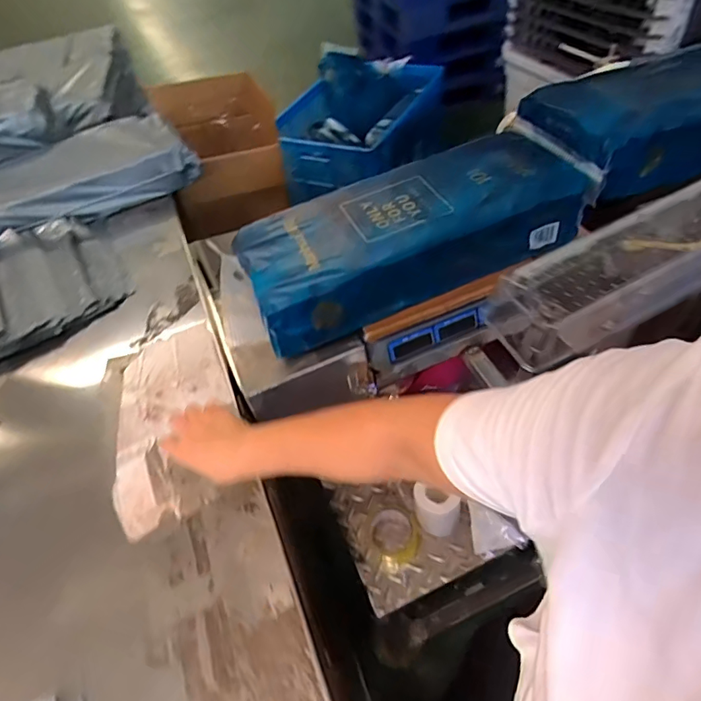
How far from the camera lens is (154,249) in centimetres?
108.9

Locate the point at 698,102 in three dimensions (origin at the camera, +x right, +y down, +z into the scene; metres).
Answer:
(0.572, -0.407, 0.804)

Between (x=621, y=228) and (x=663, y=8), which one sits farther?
(x=663, y=8)

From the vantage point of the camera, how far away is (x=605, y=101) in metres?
0.821

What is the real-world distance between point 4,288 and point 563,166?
43.37 inches

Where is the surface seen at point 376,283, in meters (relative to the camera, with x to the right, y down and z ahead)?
(0.038, -0.099, 0.722)

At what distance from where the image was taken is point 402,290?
75.3cm

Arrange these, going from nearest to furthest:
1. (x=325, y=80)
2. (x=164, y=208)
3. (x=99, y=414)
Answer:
(x=99, y=414) → (x=164, y=208) → (x=325, y=80)

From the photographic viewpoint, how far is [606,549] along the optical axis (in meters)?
0.237

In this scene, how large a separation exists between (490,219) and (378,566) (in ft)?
2.076

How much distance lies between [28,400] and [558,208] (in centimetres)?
102.6

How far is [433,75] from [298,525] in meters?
1.991

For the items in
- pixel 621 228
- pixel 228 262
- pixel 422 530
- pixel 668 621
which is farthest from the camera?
pixel 422 530

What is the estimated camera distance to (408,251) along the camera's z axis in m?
0.719

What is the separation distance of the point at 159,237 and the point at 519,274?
0.930m

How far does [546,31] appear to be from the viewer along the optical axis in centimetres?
158.6

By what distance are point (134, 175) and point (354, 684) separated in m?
1.302

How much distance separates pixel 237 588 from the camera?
24.51 inches

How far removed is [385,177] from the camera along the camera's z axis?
2.801ft

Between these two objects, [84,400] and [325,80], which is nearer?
[84,400]

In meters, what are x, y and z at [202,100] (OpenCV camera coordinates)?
(-0.423, -0.716, 1.403)

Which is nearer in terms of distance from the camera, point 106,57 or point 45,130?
point 45,130

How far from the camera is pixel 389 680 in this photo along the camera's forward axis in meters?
1.142
